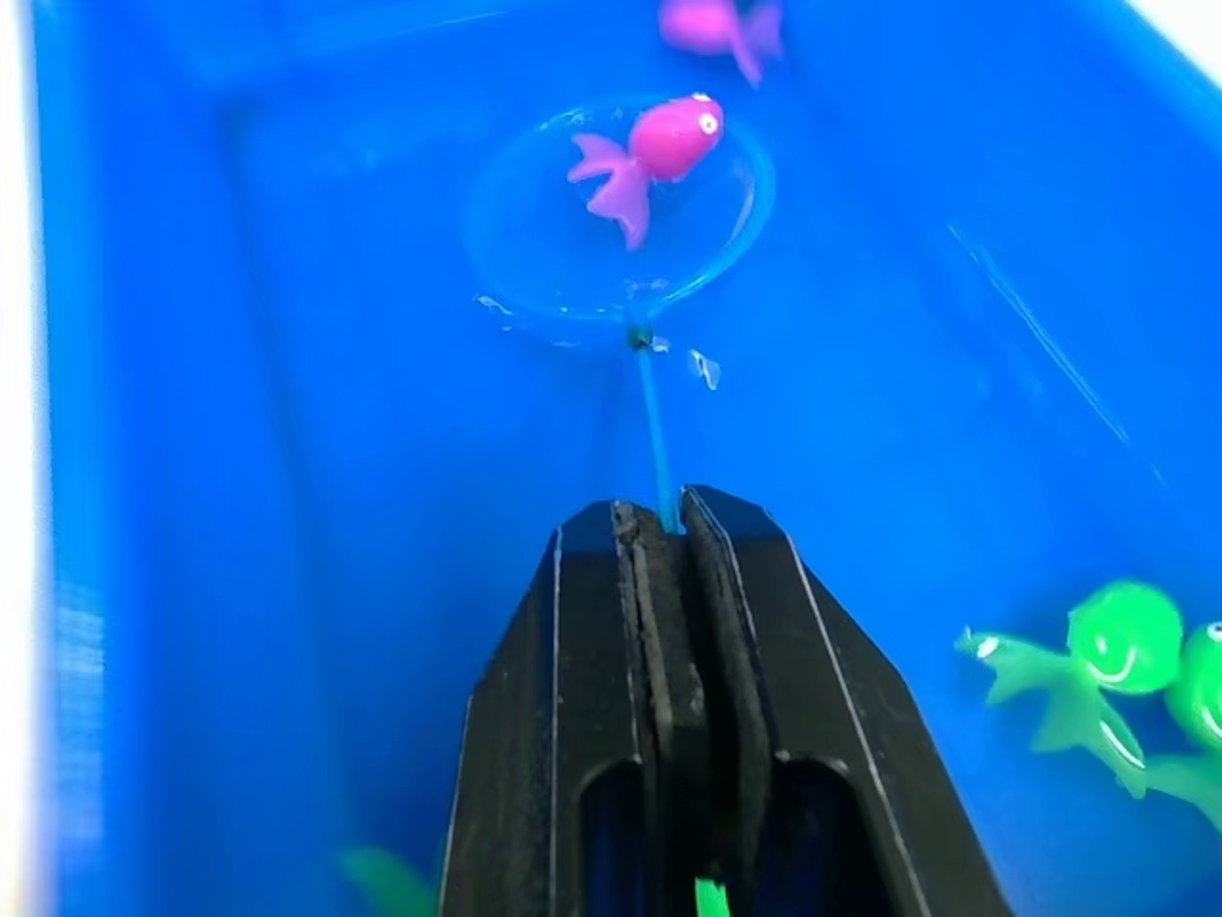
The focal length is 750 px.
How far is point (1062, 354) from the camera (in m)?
0.162
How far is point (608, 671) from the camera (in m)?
0.061
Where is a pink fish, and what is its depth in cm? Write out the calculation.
Position in the image: (676, 132)
Edge pixels: (591, 213), (675, 100)
Span in the image = sqrt((675 - 591)^2 + (213 - 100)^2) = 141 px
Physical span ≈ 3.0 cm
Distance from the camera = focal length * physical span / span in the image = 750 * 3.0 / 141 = 16.0 cm
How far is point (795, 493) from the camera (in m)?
0.155
